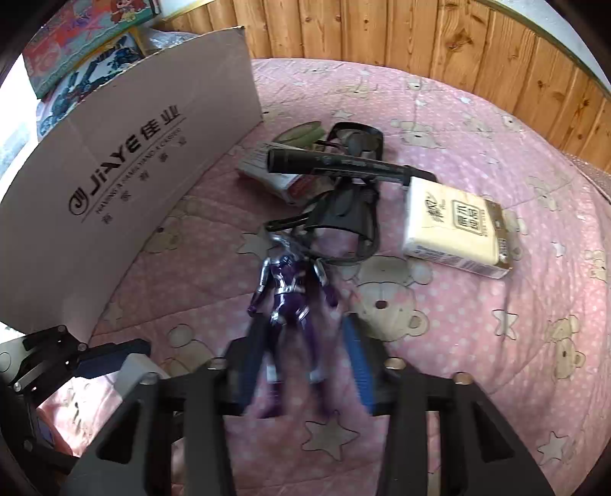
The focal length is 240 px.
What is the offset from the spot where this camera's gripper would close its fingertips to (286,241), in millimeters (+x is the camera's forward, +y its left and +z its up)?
(6, 12, 46)

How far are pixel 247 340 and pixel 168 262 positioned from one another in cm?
10.3

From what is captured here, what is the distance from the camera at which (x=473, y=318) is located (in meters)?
0.115

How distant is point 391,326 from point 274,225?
90mm

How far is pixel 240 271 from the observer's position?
5.69 inches

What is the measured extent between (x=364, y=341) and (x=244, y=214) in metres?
0.122

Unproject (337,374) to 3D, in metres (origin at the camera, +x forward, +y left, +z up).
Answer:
(0.111, -0.016, -0.060)

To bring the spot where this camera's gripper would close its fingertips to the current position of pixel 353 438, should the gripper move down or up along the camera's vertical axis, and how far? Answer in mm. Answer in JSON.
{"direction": "down", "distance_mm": 56}

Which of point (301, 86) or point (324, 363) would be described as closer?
point (324, 363)

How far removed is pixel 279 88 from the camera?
285 millimetres

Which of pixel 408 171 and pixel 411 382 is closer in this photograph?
pixel 411 382

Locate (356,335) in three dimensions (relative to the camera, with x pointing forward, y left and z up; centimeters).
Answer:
(9.8, -2.2, -3.4)

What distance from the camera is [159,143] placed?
13.4 cm

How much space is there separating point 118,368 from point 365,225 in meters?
0.170

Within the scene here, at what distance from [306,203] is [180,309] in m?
0.112

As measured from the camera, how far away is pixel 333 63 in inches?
13.35

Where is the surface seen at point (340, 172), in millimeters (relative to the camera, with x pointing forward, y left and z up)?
(128, -20, 50)

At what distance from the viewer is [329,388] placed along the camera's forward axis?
10.8 cm

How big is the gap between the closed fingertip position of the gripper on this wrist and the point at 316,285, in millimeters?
22

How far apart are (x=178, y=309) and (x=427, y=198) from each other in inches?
6.89

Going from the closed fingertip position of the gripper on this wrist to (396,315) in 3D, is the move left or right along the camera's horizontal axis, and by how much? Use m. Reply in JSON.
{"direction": "right", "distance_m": 0.050}

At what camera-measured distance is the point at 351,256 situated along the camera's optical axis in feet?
0.470

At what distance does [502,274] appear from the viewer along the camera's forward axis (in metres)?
0.113

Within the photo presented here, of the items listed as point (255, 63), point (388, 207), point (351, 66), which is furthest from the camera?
point (255, 63)

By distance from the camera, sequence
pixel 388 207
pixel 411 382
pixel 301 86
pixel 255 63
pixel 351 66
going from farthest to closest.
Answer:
1. pixel 255 63
2. pixel 351 66
3. pixel 301 86
4. pixel 388 207
5. pixel 411 382

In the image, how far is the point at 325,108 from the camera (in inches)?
9.42

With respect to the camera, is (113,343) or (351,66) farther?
(351,66)
